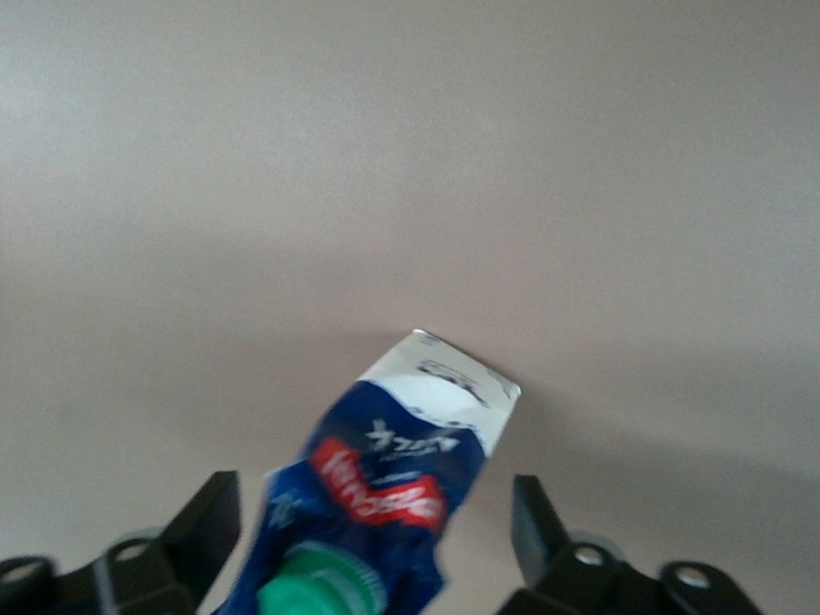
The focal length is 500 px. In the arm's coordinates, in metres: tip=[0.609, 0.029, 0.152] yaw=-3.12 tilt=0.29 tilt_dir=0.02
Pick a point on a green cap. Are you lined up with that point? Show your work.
Green cap: pixel (323, 579)
Where the gripper would land: (380, 489)
Error right in the picture ~ 0.000 m
Error up in the picture ~ -0.004 m
Picture right, in the arm's axes = (cos(yaw), sin(yaw)) = (cos(-3.12), sin(-3.12)) = (-1.000, -0.022)
Picture up, in the arm's axes = (-sin(yaw), cos(yaw)) = (0.022, -1.000)
Move = error right * picture right + error up * picture up = 0.000 * (-1.000, -0.022) + (-0.004) * (0.022, -1.000) = (0.000, 0.004) m
Target = tip + move = (0.609, 0.029) + (0.000, 0.004) = (0.609, 0.033) m
Distance to move = sqrt(0.000**2 + 0.004**2) = 0.004 m
Lined up (within 0.02 m)? 0.004 < 0.02, so yes
